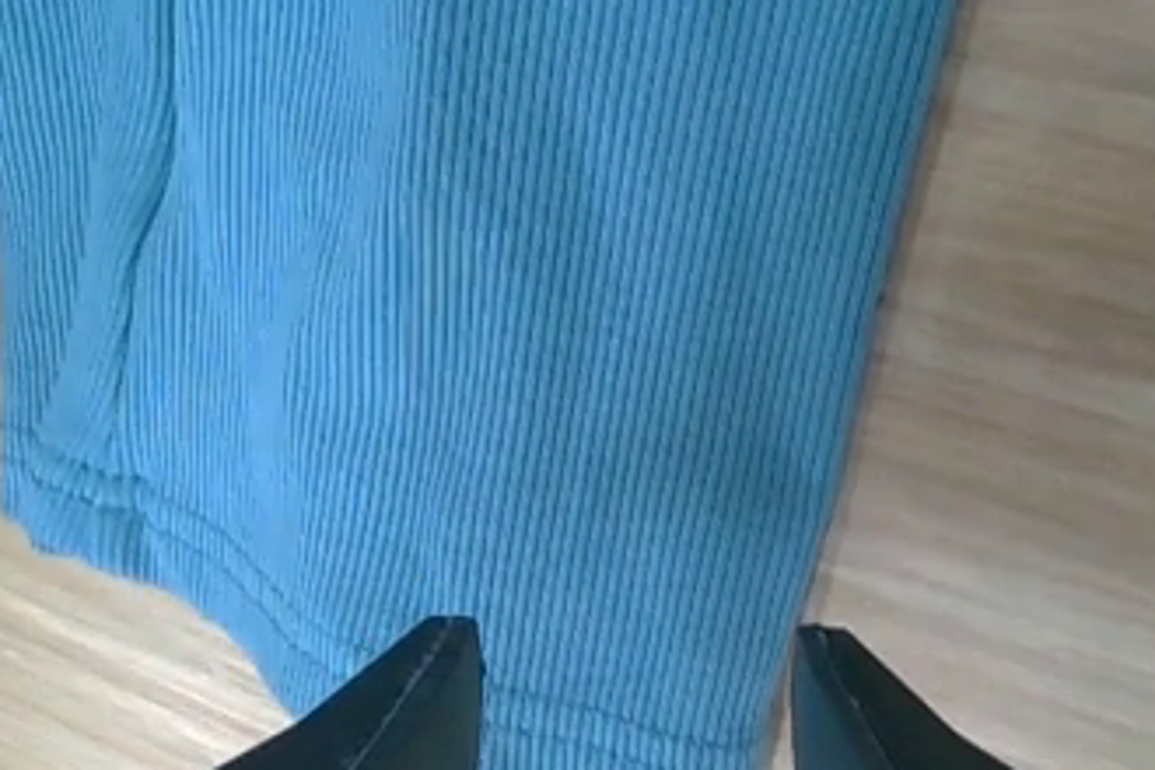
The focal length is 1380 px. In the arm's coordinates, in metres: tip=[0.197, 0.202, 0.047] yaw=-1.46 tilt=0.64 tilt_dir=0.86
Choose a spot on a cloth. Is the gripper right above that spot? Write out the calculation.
Cloth: pixel (463, 8)
Going straight down, the gripper lands at: (731, 545)
Error right in the image ≈ -0.029 m
Error up in the image ≈ 0.063 m
Image right, in the arm's axes = (cos(yaw), sin(yaw)) = (cos(-1.46), sin(-1.46)) = (0.111, -0.994)
Image up, in the arm's axes = (-sin(yaw), cos(yaw)) = (0.994, 0.111)
Move = error right * image right + error up * image up = -0.029 * (0.111, -0.994) + 0.063 * (0.994, 0.111) = (0.059, 0.036) m
Target = tip + move = (0.197, 0.202) + (0.059, 0.036) = (0.256, 0.238) m
Length of the move = sqrt(0.059^2 + 0.036^2) = 0.069 m
Lined up (within 0.02 m)? 0.069 >= 0.02, so no
